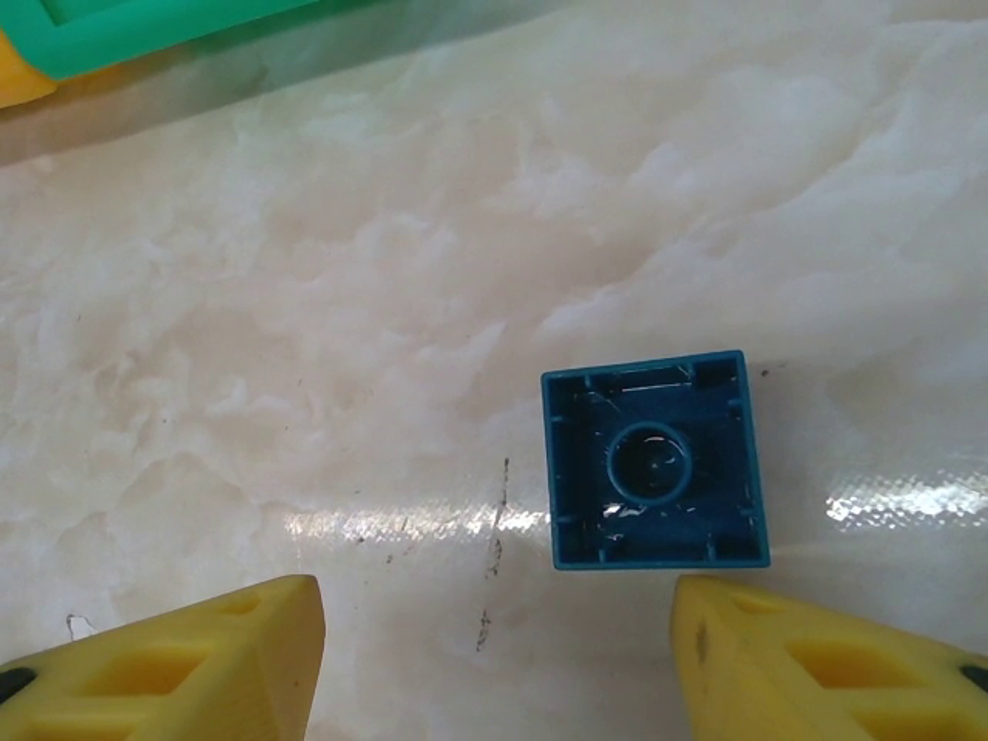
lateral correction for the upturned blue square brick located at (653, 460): right
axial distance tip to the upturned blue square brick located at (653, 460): 1.5 cm
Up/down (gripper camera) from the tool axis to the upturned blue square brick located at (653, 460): up
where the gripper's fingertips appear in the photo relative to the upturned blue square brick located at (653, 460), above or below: below
